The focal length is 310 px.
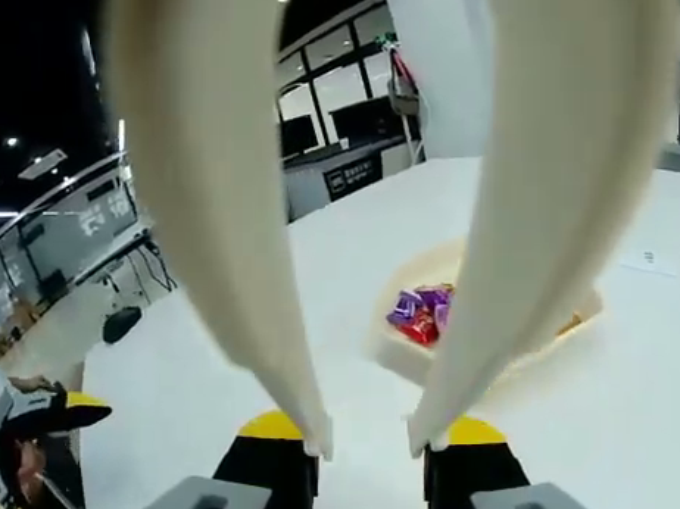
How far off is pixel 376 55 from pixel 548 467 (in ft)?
12.544

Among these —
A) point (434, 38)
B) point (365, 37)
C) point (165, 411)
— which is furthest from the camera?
point (365, 37)

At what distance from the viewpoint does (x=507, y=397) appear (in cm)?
17.8

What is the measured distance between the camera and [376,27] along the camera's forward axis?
284.7 cm

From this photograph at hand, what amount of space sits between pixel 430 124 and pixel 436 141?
0.163 metres

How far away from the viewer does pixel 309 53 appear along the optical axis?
3612 millimetres

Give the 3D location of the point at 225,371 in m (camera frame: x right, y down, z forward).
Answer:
(-0.123, 0.122, 0.298)

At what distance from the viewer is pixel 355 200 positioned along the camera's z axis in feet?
2.562

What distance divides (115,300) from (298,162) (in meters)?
2.472

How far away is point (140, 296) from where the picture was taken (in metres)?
2.667

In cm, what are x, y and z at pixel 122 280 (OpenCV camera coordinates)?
(-251.5, 25.3, 293.8)

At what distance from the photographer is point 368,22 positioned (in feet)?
9.399

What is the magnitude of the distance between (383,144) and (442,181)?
1.800m

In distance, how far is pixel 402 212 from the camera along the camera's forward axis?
59.9 cm

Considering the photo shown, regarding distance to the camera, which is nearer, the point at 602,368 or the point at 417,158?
the point at 602,368

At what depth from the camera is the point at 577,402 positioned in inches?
5.79

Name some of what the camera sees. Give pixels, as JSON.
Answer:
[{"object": "shallow pale container", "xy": [389, 349]}]

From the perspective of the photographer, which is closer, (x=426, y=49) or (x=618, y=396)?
(x=618, y=396)
